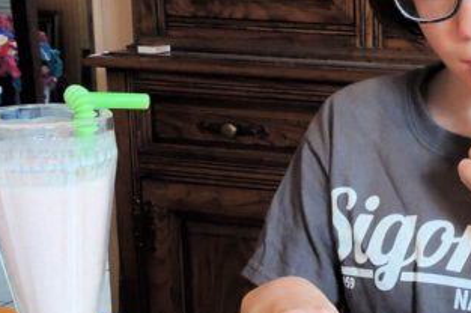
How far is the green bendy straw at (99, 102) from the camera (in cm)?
74.6
